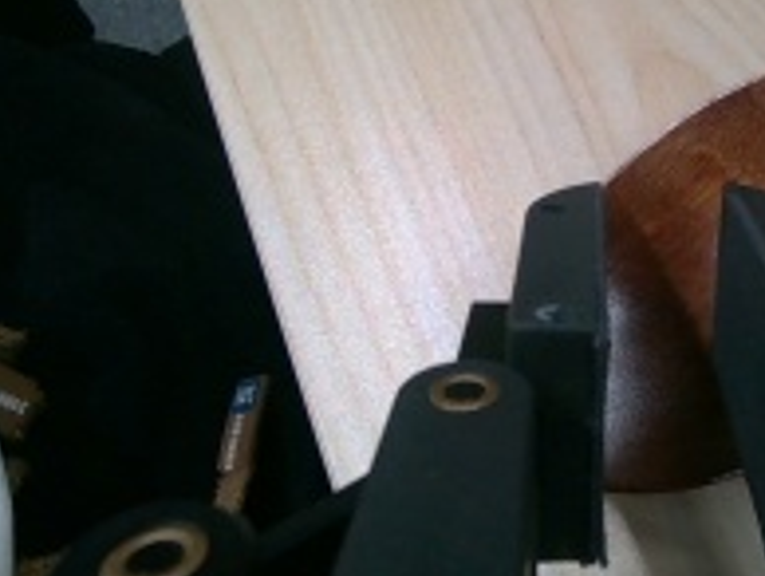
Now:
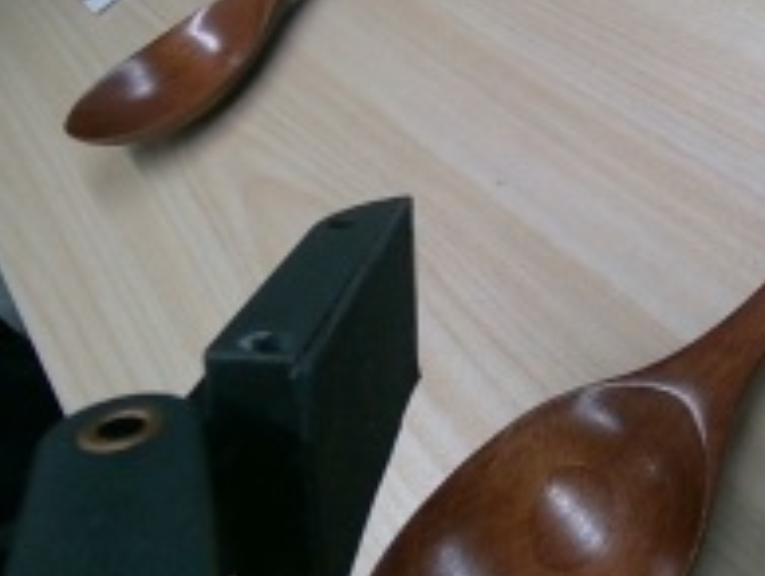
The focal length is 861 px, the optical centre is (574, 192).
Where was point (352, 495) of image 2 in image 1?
on the gripper
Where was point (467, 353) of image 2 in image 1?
out of view
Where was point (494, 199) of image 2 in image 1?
out of view
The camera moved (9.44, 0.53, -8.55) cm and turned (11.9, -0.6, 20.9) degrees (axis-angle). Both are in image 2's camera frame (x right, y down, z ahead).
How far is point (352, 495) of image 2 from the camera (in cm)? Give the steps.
In image 1: it moves with the camera, so can't triangulate
Estimated depth: about 7.7 cm
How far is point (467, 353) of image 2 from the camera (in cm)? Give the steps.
In image 1: out of view, so can't triangulate
Estimated depth: about 17.1 cm
